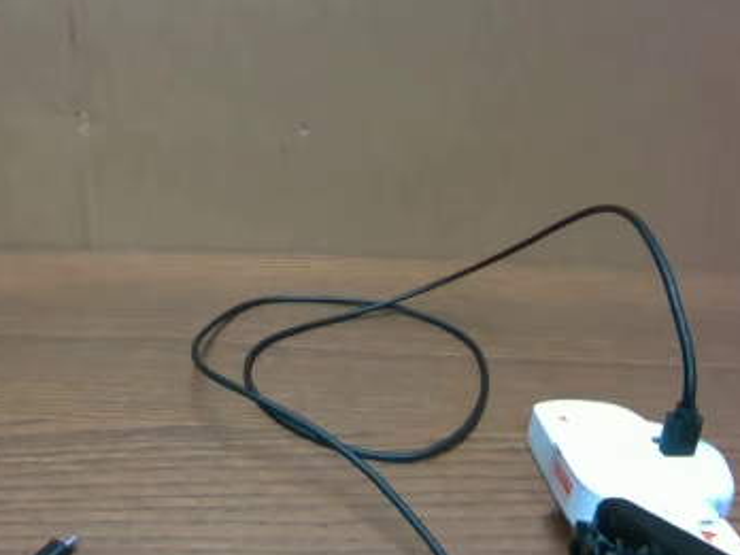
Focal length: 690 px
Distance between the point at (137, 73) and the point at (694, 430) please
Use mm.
about 467 millimetres
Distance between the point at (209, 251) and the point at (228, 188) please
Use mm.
about 63 millimetres
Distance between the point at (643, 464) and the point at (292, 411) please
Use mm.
about 180 millimetres
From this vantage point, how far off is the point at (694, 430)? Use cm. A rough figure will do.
about 33 centimetres
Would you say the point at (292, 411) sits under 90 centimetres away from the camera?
yes
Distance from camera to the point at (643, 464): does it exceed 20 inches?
no
